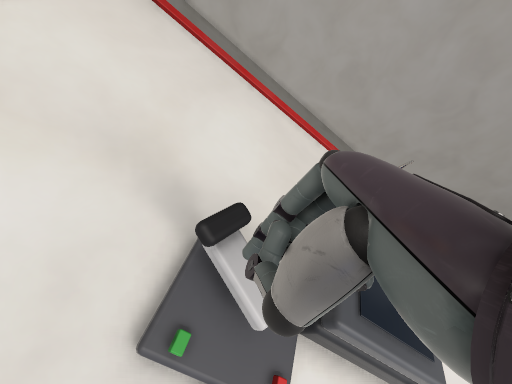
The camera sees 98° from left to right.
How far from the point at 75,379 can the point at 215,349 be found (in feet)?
0.455

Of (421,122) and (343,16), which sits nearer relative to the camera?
(343,16)

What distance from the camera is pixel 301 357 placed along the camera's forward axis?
1.158 feet

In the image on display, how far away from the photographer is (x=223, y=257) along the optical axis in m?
0.265

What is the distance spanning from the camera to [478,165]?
8.129 feet

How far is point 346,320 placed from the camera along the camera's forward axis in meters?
0.310

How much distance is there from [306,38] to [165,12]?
1982mm

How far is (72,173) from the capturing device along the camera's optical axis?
297 mm

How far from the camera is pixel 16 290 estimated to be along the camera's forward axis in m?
0.223

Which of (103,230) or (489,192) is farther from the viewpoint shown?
(489,192)

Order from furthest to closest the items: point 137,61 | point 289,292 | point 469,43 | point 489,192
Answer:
1. point 489,192
2. point 469,43
3. point 137,61
4. point 289,292

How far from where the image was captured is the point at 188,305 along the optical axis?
0.910 ft

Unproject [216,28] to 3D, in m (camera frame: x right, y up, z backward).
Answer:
(-0.412, 1.705, -2.307)

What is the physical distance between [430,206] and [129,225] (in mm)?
334

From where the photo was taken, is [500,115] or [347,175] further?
[500,115]

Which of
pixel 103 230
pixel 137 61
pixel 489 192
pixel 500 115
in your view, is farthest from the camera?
pixel 489 192

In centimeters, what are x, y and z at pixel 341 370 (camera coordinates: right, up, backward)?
(14.7, -30.8, -38.1)

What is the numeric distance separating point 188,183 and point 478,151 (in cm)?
323.1

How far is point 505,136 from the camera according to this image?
2209 millimetres

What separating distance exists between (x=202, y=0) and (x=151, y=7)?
7.060 ft

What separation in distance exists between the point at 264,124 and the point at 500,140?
2978 mm

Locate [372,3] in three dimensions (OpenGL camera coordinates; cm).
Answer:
(96.7, 156.5, -183.7)

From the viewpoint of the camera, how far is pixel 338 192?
9.7 centimetres
